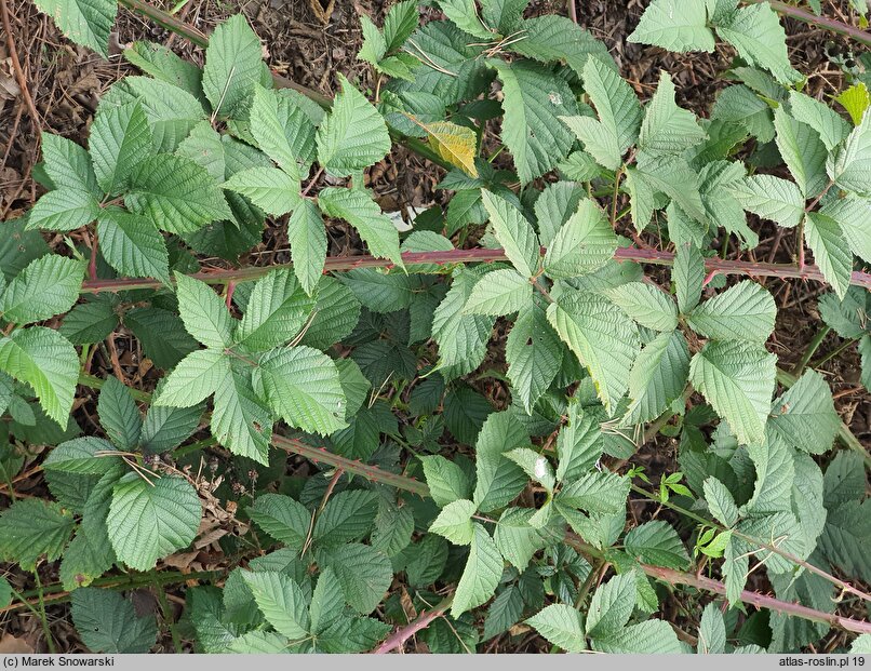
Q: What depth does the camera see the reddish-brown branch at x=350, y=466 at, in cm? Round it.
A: 83 cm.
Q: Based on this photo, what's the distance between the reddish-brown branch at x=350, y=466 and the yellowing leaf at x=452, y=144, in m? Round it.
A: 0.24 m.
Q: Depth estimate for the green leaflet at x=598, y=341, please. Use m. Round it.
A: 0.72 m.
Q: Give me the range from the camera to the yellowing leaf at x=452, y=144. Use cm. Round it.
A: 78 cm.
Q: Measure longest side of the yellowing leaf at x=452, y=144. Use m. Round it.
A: 0.06 m.
